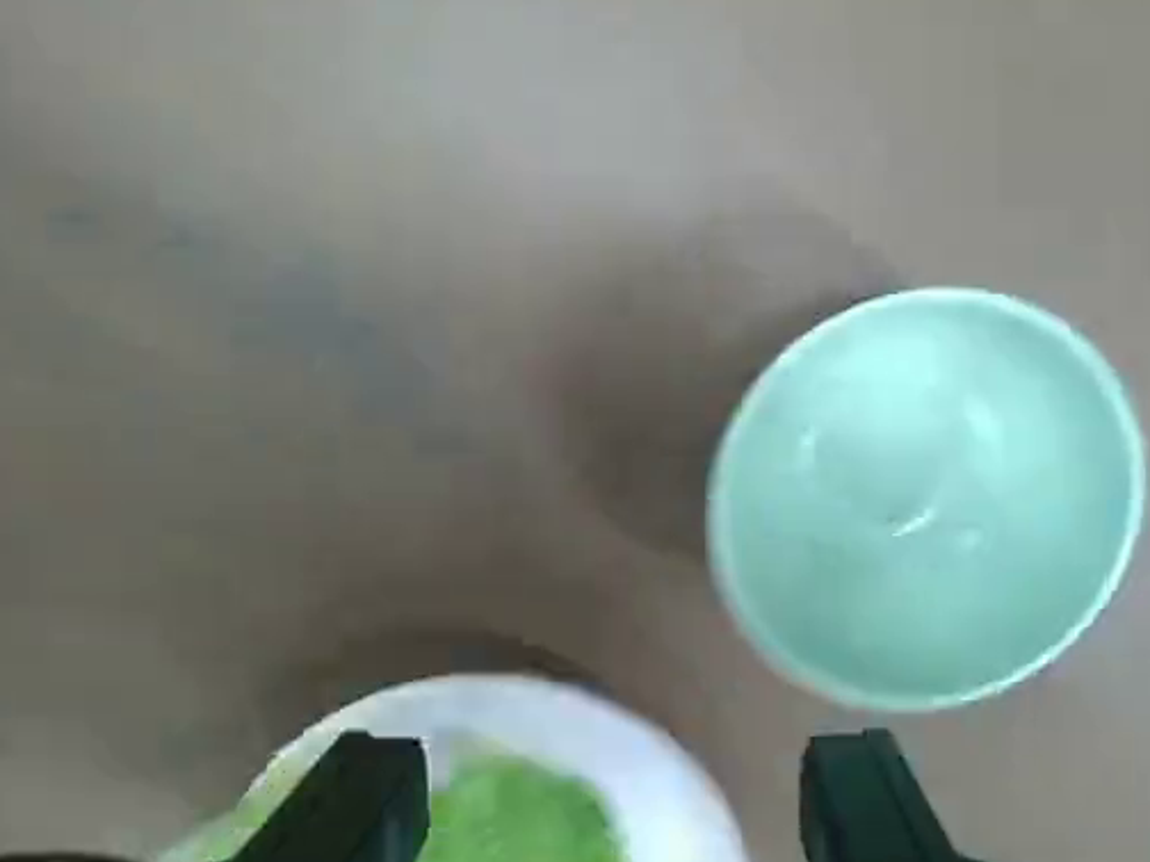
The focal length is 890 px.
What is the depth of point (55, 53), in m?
0.255
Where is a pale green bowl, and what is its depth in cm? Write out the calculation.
Location: (929, 475)
Edges: (710, 500), (1144, 500)
Apparent span = 1144 − 710 = 434 px
Physical span ≈ 12.9 cm
Distance = focal length × physical span / apparent span = 890 × 12.9 / 434 = 26.5 cm
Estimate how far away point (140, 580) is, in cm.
29.6
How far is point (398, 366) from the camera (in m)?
0.283
